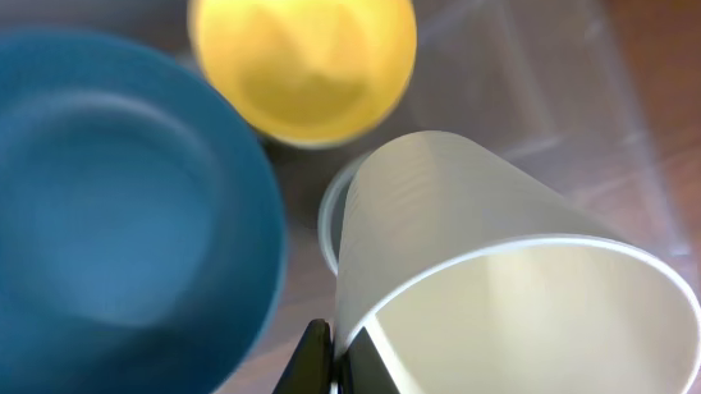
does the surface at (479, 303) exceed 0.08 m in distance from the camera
yes
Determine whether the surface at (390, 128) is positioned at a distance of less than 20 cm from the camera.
no
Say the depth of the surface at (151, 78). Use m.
~0.217 m
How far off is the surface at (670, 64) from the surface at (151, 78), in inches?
~15.8 in
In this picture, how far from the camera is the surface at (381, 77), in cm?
~26.8 cm
